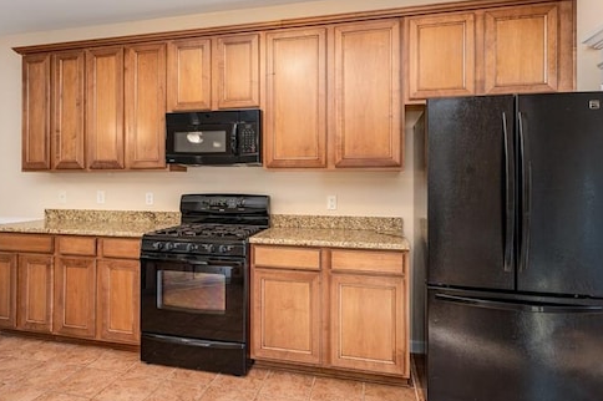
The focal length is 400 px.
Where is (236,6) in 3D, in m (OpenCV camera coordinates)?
(-0.55, -1.63, 3.26)

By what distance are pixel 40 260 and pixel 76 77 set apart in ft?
5.07

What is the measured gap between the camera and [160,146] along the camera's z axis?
10.4ft

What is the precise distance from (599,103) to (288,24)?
1923 mm

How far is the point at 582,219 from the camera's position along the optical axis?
7.35ft

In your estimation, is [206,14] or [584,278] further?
[206,14]

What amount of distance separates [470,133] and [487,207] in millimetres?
414

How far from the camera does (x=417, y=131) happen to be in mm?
3027

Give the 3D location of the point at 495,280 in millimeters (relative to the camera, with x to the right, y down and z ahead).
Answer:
(1037, 428, 2328)

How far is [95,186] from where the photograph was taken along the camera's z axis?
3.69m

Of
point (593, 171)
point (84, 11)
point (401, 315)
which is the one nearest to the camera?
point (593, 171)

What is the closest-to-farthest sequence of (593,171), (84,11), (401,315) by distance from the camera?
(593,171) → (401,315) → (84,11)

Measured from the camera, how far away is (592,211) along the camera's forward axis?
2.23 meters

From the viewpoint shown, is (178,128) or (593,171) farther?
(178,128)

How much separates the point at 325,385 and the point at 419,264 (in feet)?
3.52

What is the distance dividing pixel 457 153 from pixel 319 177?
1.20m

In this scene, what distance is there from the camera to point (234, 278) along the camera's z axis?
108 inches

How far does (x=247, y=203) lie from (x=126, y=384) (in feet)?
4.96

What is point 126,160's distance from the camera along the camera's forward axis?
10.6 feet

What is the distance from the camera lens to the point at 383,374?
270 centimetres

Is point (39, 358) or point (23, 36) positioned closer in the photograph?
point (39, 358)

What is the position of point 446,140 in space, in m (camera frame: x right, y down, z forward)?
(0.81, -0.35, 2.35)

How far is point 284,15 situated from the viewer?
129 inches
